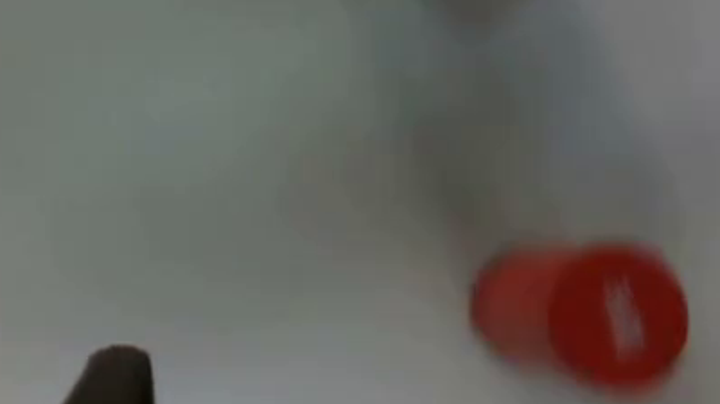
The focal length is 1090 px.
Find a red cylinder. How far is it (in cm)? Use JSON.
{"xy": [595, 311], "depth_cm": 21.8}
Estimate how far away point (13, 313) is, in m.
0.274
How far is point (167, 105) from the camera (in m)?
0.284
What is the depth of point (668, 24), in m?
0.293
